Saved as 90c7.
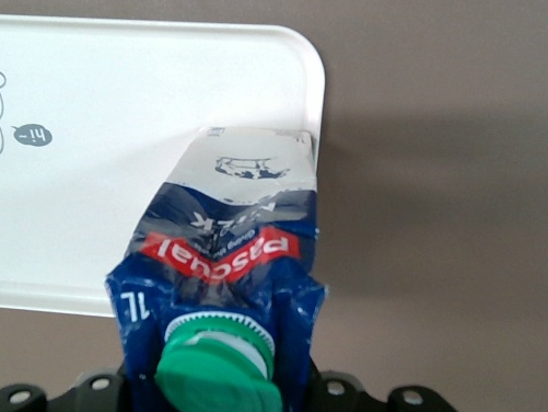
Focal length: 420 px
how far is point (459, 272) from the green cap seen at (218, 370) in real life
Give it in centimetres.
approx. 27.0 cm

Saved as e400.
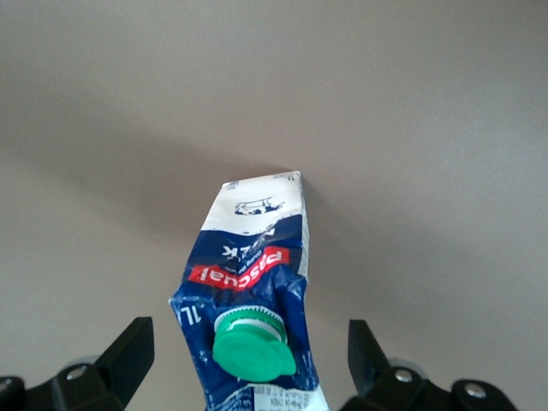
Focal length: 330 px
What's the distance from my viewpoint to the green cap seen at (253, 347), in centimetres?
approx. 13.0 cm

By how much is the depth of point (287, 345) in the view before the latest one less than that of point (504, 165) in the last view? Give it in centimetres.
18.9 cm

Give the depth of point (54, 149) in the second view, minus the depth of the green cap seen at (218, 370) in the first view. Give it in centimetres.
20.7 cm

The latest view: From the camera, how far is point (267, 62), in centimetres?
approx. 27.9 cm

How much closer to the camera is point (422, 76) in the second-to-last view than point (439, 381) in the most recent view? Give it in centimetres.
11.4 cm

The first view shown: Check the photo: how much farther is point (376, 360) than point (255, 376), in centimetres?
approx. 25.2 cm

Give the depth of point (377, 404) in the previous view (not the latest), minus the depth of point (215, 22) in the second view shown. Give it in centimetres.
-15.8 cm

